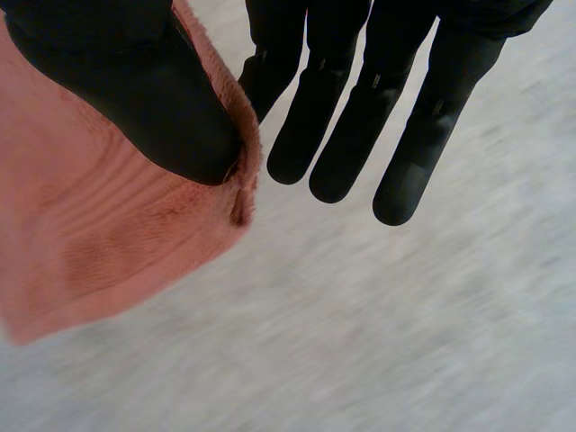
### How far from the camera would you say the spot at pixel (517, 107) is? Answer in mm. A rough figure will do.
350 mm

### Compute the depth of the spot at pixel (231, 305) in camera coordinates. Answer in mm. A rough figure will do.
330 mm

### What is the true 3D distance from the spot at pixel (231, 305) to the spot at pixel (344, 377)? Answer in mm. A rough figure will do.
127 mm

